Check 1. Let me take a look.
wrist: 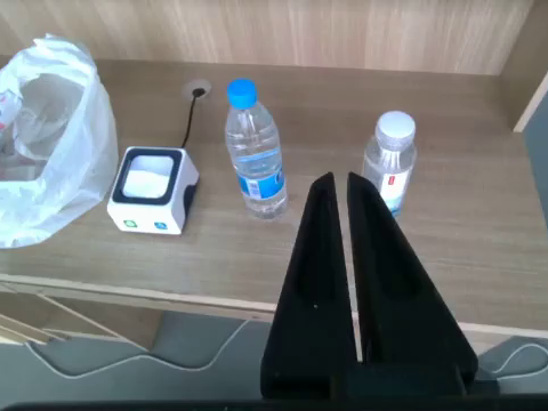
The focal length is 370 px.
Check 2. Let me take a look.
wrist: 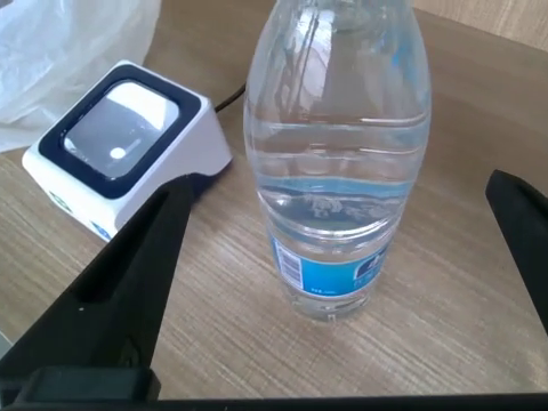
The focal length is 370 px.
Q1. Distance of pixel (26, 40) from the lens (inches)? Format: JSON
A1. {"result_in": 11.7}

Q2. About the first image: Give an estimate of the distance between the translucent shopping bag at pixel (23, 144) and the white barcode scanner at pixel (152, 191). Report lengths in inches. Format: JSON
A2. {"result_in": 11.5}

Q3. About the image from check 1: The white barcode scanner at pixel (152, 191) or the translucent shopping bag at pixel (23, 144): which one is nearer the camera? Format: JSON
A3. {"result": "white barcode scanner"}

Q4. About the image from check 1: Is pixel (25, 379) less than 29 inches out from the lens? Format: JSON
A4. {"result": false}

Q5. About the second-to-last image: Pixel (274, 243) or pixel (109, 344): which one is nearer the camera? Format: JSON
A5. {"result": "pixel (274, 243)"}

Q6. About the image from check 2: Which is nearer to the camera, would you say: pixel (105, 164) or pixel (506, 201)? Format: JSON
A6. {"result": "pixel (506, 201)"}

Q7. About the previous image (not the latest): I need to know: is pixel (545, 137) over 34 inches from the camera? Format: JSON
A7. {"result": true}

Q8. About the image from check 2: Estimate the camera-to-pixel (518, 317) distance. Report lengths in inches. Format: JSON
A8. {"result_in": 9.0}

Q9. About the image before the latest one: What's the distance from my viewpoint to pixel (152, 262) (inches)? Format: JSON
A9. {"result_in": 22.0}

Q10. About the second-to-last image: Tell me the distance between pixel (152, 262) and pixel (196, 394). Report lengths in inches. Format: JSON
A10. {"result_in": 28.2}

